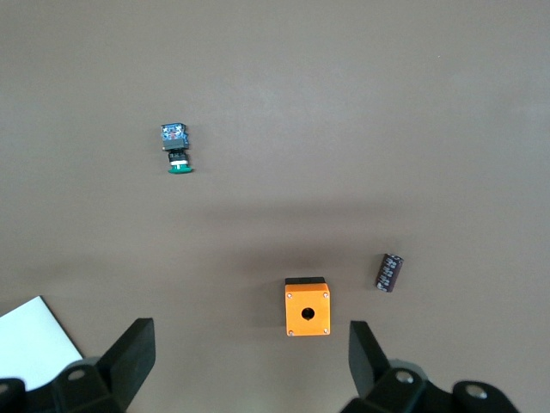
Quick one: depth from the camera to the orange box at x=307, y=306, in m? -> 0.545 m.
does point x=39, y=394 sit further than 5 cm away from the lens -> Yes.
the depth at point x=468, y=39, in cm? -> 53.1 cm.
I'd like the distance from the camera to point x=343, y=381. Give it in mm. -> 636 mm.
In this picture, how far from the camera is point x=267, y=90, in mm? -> 547 mm.
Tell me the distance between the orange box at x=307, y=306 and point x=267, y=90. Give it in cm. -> 36.0 cm.
